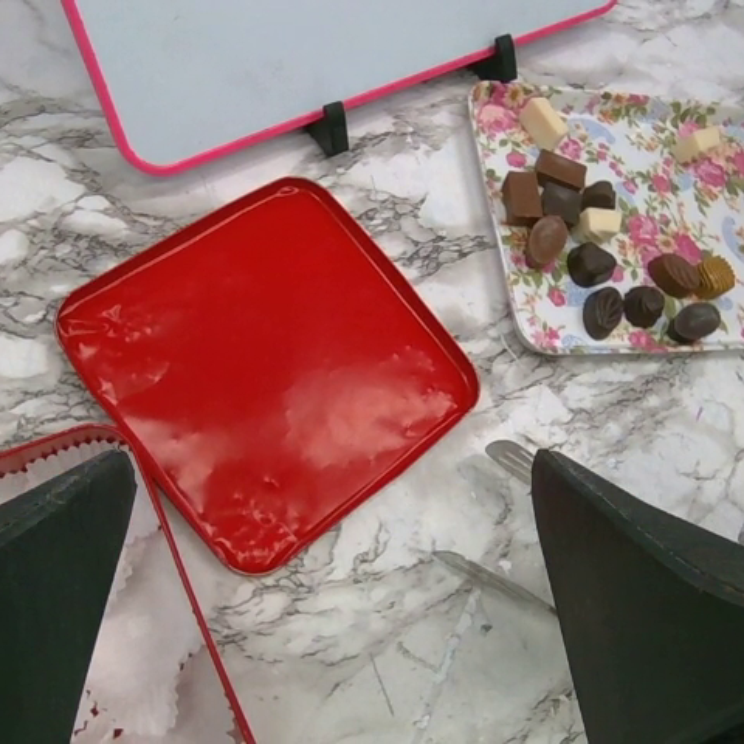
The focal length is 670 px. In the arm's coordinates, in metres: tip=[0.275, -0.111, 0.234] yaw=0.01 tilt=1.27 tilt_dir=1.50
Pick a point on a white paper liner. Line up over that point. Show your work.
White paper liner: at (152, 701)
Where the gripper would land: (241, 572)
Offset right in the picture ≈ -0.038 m
Offset up in the picture ≈ -0.059 m
Picture right, in the arm's axes = (cos(yaw), sin(yaw)) = (cos(0.01), sin(0.01)) = (1.000, 0.010)
Picture up, in the arm's axes = (-sin(yaw), cos(yaw)) = (-0.010, 1.000)
Move = offset right × picture right + offset up × picture up = -0.038 × (1.000, 0.010) + (-0.059) × (-0.010, 1.000) = (-0.037, -0.059) m
Target = tip + move = (0.275, -0.111) + (-0.037, -0.059) = (0.238, -0.170) m
Length of the move = √((-0.037)² + (-0.059)²) = 0.070 m
Lined up before the move (within 0.02 m)? 0.070 ≥ 0.02, so no
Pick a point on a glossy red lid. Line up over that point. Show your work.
Glossy red lid: at (272, 365)
Where the gripper would land: (241, 572)
Offset right in the picture ≈ 0.010 m
Offset up in the picture ≈ 0.114 m
Picture right, in the arm's axes = (cos(yaw), sin(yaw)) = (cos(0.01), sin(0.01)) = (1.000, 0.010)
Picture up, in the arm's axes = (-sin(yaw), cos(yaw)) = (-0.010, 1.000)
Move = offset right × picture right + offset up × picture up = 0.010 × (1.000, 0.010) + 0.114 × (-0.010, 1.000) = (0.009, 0.114) m
Target = tip + move = (0.275, -0.111) + (0.009, 0.114) = (0.284, 0.003) m
Length of the move = √(0.009² + 0.114²) = 0.114 m
Lined up before the move (within 0.02 m)? 0.114 ≥ 0.02, so no
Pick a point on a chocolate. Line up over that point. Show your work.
Chocolate: at (605, 301)
Where the gripper would land: (241, 572)
Offset right in the picture ≈ 0.225 m
Offset up in the picture ≈ 0.174 m
Picture right, in the arm's axes = (cos(yaw), sin(yaw)) = (cos(0.01), sin(0.01)) = (1.000, 0.010)
Picture up, in the arm's axes = (-sin(yaw), cos(yaw)) = (-0.010, 1.000)
Move = offset right × picture right + offset up × picture up = 0.225 × (1.000, 0.010) + 0.174 × (-0.010, 1.000) = (0.223, 0.176) m
Target = tip + move = (0.275, -0.111) + (0.223, 0.176) = (0.498, 0.065) m
Length of the move = √(0.223² + 0.176²) = 0.284 m
Lined up before the move (within 0.02 m)? 0.284 ≥ 0.02, so no
